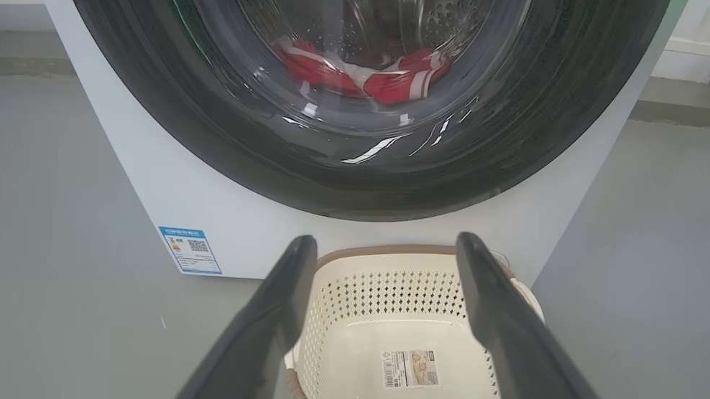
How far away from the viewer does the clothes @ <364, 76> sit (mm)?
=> 444 mm
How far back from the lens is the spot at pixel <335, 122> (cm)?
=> 40.5 cm
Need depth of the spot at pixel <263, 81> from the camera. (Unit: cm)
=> 39.1 cm
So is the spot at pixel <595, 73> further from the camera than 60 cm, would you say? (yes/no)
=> No
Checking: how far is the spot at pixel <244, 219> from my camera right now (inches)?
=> 20.0 in
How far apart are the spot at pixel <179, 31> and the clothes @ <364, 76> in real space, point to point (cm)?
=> 20.3 cm
